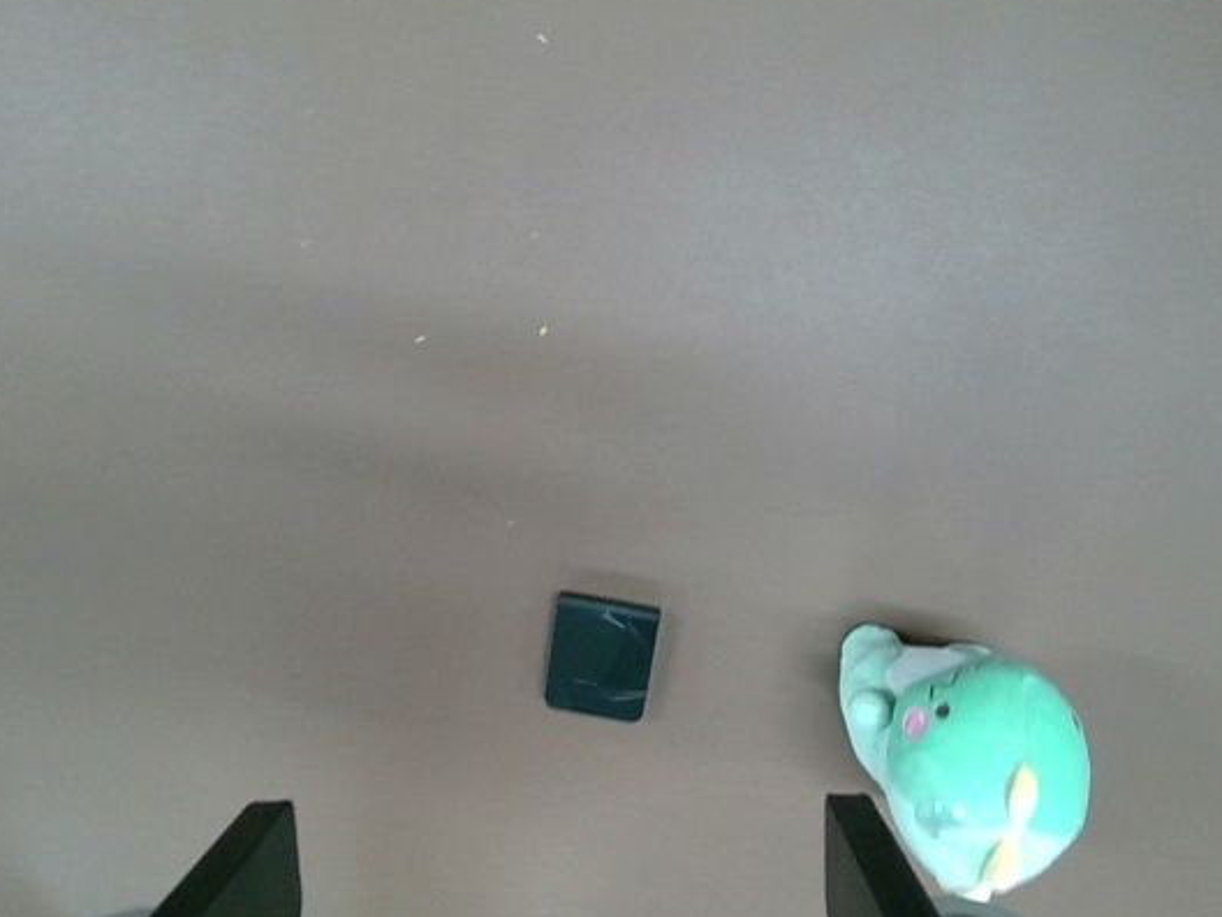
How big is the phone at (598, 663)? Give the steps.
True size: about 8.8 cm
Opposite edges: (590, 716), (610, 597)
Apparent size = sqrt((610 - 590)^2 + (716 - 597)^2) = 121 px
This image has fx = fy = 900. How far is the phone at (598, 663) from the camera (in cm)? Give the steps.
Distance from the camera = focal length * true size / apparent size = 900 * 8.8 / 121 = 65.5 cm
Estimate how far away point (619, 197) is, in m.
0.568
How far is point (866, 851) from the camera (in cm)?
12.8
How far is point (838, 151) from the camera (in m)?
0.550
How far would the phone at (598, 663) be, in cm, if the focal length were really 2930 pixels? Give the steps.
Distance from the camera = focal length * true size / apparent size = 2930 * 8.8 / 121 = 213.1 cm
